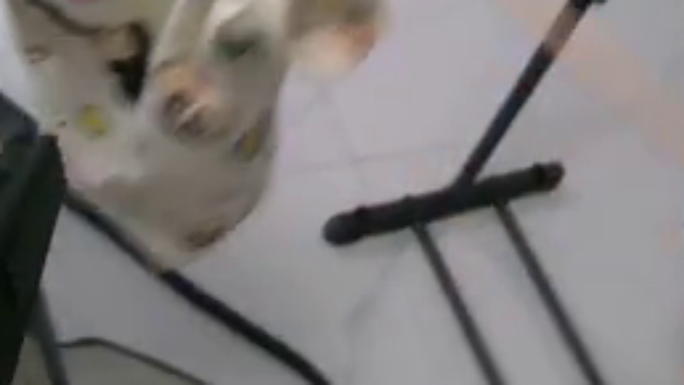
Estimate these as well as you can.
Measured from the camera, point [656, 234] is 1368 millimeters away.
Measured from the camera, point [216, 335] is 1121 millimeters away.
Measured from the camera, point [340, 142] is 1319 millimeters away.
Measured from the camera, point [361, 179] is 1294 millimeters away.
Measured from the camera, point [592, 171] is 1407 millimeters away.
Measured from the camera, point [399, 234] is 1258 millimeters away.
